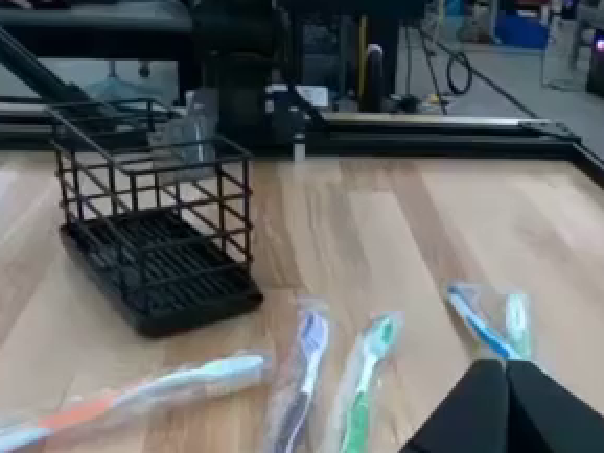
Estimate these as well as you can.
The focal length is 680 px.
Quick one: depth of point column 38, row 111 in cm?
78.4 centimetres.

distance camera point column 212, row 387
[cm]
36.2 centimetres.

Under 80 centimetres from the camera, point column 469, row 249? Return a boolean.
True

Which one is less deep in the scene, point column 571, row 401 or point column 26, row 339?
Point column 571, row 401.

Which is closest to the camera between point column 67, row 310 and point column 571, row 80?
Point column 67, row 310.

